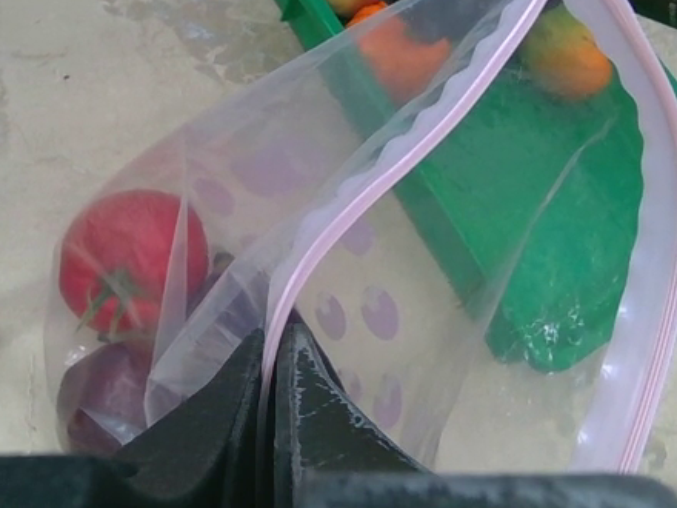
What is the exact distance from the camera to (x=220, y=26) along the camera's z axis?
0.482 metres

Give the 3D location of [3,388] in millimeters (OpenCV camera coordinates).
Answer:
(-184, 74, 357)

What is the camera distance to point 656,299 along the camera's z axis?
163 millimetres

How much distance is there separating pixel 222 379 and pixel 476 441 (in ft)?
1.128

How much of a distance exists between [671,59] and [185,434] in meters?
0.653

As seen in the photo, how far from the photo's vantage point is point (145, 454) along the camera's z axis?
0.076 meters

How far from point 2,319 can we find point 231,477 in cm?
35.0

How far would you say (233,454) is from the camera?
0.081m

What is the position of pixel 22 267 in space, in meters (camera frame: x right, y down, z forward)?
(-0.187, 0.008, 0.382)

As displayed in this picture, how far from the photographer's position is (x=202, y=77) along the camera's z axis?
0.462 meters

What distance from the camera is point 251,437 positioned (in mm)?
85

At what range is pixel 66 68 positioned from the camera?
0.435 metres

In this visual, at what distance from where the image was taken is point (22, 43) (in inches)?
16.99

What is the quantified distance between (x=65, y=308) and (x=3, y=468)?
0.376 metres

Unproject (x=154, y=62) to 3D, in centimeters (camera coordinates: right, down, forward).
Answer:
(-13.0, -13.5, 45.6)

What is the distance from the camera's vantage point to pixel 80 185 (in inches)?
16.10
